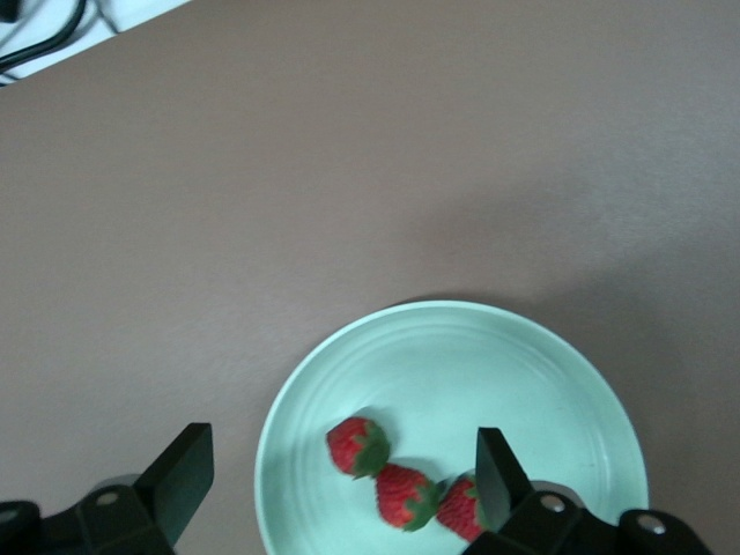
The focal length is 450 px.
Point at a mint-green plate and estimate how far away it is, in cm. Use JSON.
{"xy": [437, 369], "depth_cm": 25.0}
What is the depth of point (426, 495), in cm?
23.0
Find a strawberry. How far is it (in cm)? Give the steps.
Position in the image: (407, 494)
Edge pixels: (376, 489), (435, 508)
Size in the image = √((435 - 376)² + (508 - 489)²) = 62 px
True size ≈ 3.2 cm
Depth = focal length · true size / size in the image = 450 · 3.2 / 62 = 23.2 cm
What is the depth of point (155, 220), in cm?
27.3
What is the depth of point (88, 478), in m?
0.276
